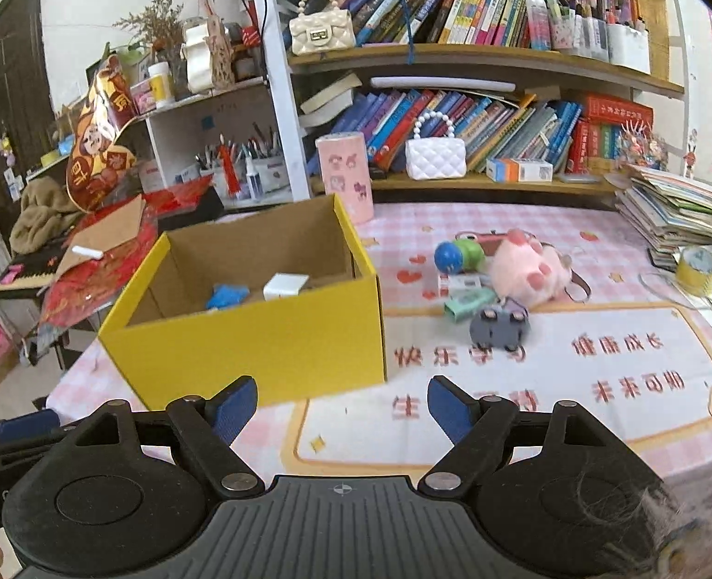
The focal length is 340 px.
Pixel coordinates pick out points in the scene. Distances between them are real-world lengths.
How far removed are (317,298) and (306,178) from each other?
519 millimetres

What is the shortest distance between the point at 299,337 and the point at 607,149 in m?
0.87

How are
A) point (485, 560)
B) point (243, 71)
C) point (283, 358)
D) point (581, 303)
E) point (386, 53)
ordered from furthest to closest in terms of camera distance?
point (243, 71), point (386, 53), point (581, 303), point (283, 358), point (485, 560)

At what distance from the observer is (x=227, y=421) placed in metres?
0.10

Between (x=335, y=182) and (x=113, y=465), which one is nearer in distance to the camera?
(x=113, y=465)

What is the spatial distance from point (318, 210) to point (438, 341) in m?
0.21

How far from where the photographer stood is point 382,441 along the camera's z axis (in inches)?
10.26

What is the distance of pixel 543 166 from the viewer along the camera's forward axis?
0.63 m

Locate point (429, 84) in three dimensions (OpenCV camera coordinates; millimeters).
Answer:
(153, -415, 602)

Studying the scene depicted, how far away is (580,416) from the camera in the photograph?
7.4 centimetres

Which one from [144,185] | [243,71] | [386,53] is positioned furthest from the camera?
[144,185]

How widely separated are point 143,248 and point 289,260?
370 mm

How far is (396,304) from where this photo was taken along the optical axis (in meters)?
0.41

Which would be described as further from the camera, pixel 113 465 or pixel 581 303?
pixel 581 303

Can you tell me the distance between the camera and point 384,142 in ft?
2.32

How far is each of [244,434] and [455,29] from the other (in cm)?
77.4

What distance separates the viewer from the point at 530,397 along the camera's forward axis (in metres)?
0.27

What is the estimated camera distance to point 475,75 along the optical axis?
625 millimetres

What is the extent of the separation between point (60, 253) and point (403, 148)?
0.95 m

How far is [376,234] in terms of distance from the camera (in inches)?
22.63

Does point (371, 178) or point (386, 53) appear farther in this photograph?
point (371, 178)

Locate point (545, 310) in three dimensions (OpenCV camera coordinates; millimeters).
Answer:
(226, 23, 369)

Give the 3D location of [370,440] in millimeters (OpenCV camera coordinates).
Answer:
(13, 122, 262)
